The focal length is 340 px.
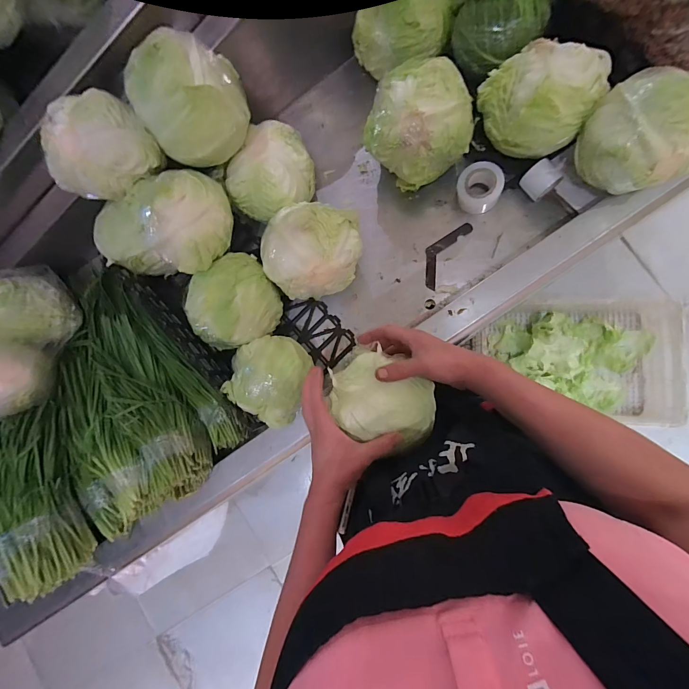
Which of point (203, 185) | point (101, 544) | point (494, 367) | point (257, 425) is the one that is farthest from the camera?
point (101, 544)

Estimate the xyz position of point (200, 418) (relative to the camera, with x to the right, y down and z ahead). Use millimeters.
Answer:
(-240, 123, 562)

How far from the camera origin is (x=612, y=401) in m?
1.14

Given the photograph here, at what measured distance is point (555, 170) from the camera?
51.0 cm

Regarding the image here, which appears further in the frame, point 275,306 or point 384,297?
point 384,297

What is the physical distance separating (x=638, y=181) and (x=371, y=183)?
0.39 metres

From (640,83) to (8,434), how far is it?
3.350ft

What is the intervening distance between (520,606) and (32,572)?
2.157 ft

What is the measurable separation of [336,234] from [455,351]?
23.9 cm

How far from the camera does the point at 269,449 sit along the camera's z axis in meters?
0.56

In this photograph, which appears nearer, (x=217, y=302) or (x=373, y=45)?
(x=217, y=302)

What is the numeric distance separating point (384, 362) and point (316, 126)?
0.49 metres

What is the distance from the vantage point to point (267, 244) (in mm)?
507

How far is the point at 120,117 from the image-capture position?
1.463 feet

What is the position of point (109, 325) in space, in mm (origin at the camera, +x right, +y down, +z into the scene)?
(-410, -33, 588)

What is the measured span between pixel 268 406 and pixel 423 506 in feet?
0.83

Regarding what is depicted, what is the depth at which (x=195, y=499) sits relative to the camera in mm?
589

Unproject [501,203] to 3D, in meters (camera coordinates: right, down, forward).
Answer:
(0.270, -0.243, 0.580)

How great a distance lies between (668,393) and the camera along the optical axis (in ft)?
3.48

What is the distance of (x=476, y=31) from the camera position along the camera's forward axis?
1.606ft

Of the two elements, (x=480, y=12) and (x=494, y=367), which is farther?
(x=480, y=12)

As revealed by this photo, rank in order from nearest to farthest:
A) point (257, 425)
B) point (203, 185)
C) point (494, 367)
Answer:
1. point (494, 367)
2. point (203, 185)
3. point (257, 425)

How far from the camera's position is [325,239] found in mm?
480
